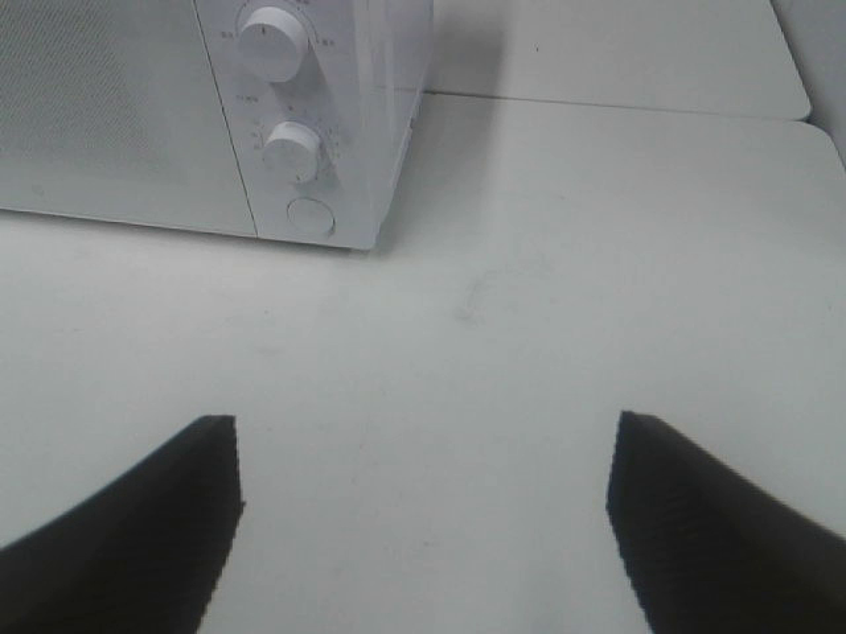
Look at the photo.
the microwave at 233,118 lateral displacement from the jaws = left by 11.7 cm
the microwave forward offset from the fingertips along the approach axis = 34.6 cm
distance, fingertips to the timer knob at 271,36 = 31.1 cm
